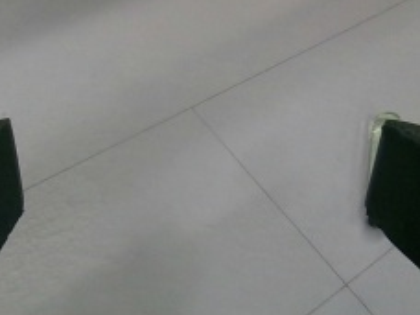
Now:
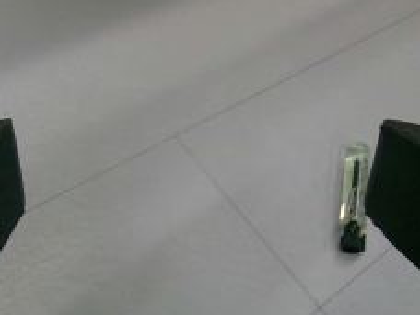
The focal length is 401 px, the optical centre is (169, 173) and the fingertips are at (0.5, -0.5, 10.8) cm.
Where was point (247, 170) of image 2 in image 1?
[268, 142]
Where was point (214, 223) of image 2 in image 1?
[232, 196]
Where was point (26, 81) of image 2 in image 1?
[37, 55]
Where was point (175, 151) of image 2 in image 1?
[192, 123]
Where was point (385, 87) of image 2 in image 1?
[415, 57]
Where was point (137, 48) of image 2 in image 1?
[149, 20]
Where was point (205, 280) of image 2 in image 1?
[222, 255]
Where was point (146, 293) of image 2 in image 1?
[160, 268]
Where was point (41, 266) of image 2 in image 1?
[51, 239]
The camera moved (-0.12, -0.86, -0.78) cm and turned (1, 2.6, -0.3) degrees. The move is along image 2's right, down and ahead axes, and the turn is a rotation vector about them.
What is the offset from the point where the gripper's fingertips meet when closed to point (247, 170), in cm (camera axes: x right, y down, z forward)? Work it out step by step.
Same point in image 1: (268, 142)
Lens distortion: small
With the camera's turn undone = (268, 142) rotated by (-1, -2.6, 0.3) degrees = (249, 150)
Parallax in y = 150 − 170 = -20 px
Pixels from centre = 150 − 173 = -23 px
Depth = (focal length × move down − pixels from centre × move ahead) ÷ parallax = (401 × (-0.86) − (-23) × (-0.78)) ÷ (-20) = (-344.86 − 17.94) ÷ (-20) = -362.8 ÷ (-20) = 18.1 cm
Right of the camera = (x − centre x) × depth ÷ focal length = (247 − 169) × 18.1 ÷ 401 = 3.5 cm
Down from the camera = (y − centre y) × depth ÷ focal length = (170 − 173) × 18.1 ÷ 401 = -0.1 cm
From the fingertips = (right, down, depth) − fingertips = (3.5, -0.1, 18.1) − (0.5, -0.5, 10.8) = (3.0, 0.4, 7.3) cm
Would the fingertips close on that exact spot? no
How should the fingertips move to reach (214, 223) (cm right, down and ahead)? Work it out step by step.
Same point in image 1: (232, 196)
Lens distortion: small
With the camera's turn undone = (232, 196) rotated by (-1, -2.6, 0.3) degrees = (213, 203)
Parallax in y = 203 − 223 = -20 px
Pixels from centre = 203 − 173 = 30 px
Depth = (focal length × move down − pixels from centre × move ahead) ÷ parallax = (401 × (-0.86) − 30 × (-0.78)) ÷ (-20) = (-344.86 − (-23.4)) ÷ (-20) = -321.46 ÷ (-20) = 16.1 cm
Right of the camera = (x − centre x) × depth ÷ focal length = (214 − 169) × 16.1 ÷ 401 = 1.8 cm
Down from the camera = (y − centre y) × depth ÷ focal length = (223 − 173) × 16.1 ÷ 401 = 2.0 cm
From the fingertips = (right, down, depth) − fingertips = (1.8, 2.0, 16.1) − (0.5, -0.5, 10.8) = (1.3, 2.5, 5.3) cm
Would the fingertips close on that exact spot? no
